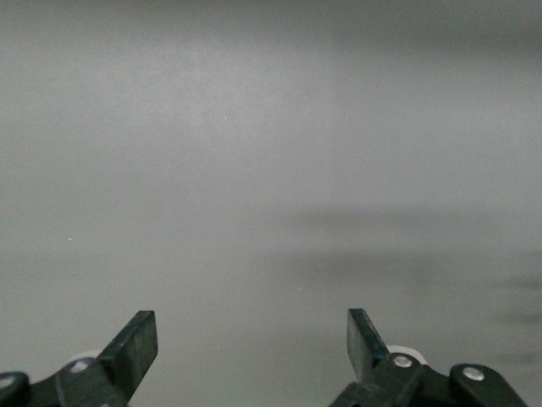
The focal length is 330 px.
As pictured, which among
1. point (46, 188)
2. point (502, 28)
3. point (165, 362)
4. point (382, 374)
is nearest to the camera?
point (382, 374)

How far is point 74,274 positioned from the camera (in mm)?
565

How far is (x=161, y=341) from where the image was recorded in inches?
23.16

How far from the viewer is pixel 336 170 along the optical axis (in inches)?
20.57

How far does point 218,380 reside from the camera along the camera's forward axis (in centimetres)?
60.3

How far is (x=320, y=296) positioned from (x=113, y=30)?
1.746 feet

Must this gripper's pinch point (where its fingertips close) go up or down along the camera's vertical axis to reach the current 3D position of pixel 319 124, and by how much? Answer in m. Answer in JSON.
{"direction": "up", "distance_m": 0.191}

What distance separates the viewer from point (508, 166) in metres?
0.518

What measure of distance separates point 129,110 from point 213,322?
38.0 centimetres

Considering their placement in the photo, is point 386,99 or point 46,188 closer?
point 386,99

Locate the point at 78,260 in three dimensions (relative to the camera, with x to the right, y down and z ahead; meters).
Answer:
(-0.336, 0.092, 0.560)

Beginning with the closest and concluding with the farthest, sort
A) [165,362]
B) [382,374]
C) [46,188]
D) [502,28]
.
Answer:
[382,374] < [502,28] < [46,188] < [165,362]

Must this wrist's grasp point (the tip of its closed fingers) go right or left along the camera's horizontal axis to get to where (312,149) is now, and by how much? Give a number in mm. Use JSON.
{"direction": "right", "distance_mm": 71}

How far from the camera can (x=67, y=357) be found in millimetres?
597

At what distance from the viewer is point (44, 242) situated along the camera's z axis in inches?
21.83

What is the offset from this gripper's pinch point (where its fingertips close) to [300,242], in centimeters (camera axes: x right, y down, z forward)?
(5.4, -0.4, 38.3)

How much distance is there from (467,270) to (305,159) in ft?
1.099

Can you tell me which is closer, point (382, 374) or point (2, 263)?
point (382, 374)

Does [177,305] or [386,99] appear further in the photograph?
[177,305]

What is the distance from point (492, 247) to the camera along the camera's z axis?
1.785 ft

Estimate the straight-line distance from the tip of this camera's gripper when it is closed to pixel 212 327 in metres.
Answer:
0.455

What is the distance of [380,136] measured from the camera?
1.676 feet

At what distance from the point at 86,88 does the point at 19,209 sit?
0.769ft

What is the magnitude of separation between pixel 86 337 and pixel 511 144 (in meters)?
0.789

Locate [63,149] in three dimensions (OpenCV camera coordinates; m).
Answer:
(-0.338, -0.092, 0.523)

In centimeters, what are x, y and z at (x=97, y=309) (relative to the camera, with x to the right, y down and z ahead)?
(-31.2, 18.2, 57.8)

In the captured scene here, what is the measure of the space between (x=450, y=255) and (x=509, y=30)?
0.351m
